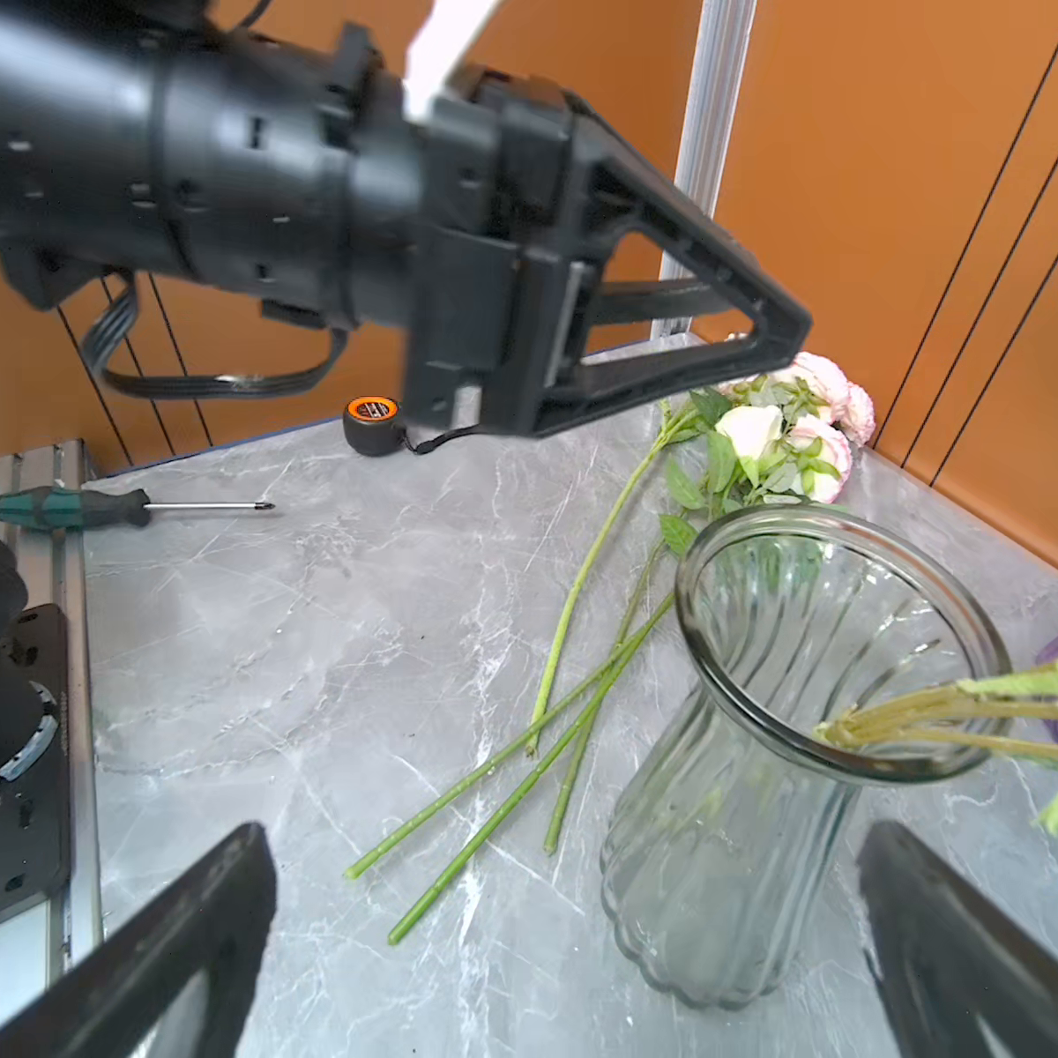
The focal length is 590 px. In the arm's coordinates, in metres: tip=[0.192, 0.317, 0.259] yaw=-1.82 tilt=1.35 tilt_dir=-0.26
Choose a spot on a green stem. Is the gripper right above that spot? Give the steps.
Green stem: pixel (459, 861)
Going straight down, the gripper lands: below the image
Gap right in the image ≈ -0.039 m
Gap up in the image ≈ 0.094 m
Image right, in the arm's axes = (cos(yaw), sin(yaw)) = (cos(-1.82), sin(-1.82)) = (-0.247, -0.969)
Image up, in the arm's axes = (-sin(yaw), cos(yaw)) = (0.969, -0.247)
Move = gap right × image right + gap up × image up = -0.039 × (-0.247, -0.969) + 0.094 × (0.969, -0.247) = (0.101, 0.015) m
New position = tip + move = (0.192, 0.317) + (0.101, 0.015) = (0.293, 0.332) m
Distance to move = √(0.101² + 0.015²) = 0.102 m
Lined up (within 0.02 m)? 0.102 ≥ 0.02, so no
